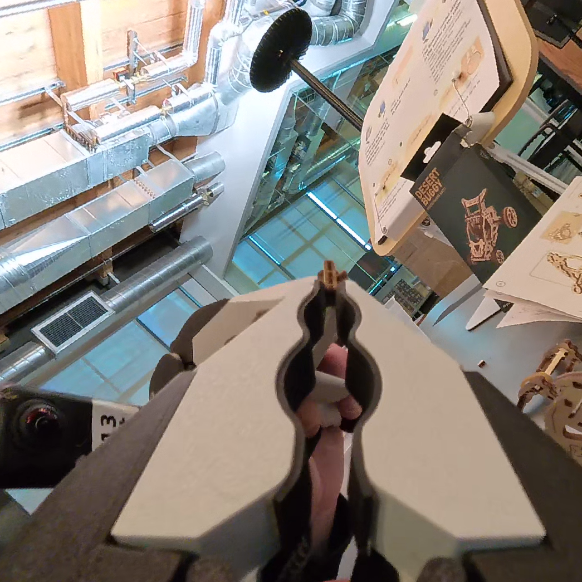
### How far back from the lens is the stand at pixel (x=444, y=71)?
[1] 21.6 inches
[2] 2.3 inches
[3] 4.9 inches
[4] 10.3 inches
1

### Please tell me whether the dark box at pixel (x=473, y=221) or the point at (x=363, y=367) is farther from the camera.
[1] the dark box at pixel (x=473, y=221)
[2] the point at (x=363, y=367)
1

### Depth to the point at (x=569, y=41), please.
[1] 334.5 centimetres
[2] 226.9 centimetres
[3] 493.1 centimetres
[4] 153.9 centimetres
2

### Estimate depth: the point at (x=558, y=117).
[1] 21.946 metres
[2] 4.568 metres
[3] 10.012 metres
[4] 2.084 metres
4

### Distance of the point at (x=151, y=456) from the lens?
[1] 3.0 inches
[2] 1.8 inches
1

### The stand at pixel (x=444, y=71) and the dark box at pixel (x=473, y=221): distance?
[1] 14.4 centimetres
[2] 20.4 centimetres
2

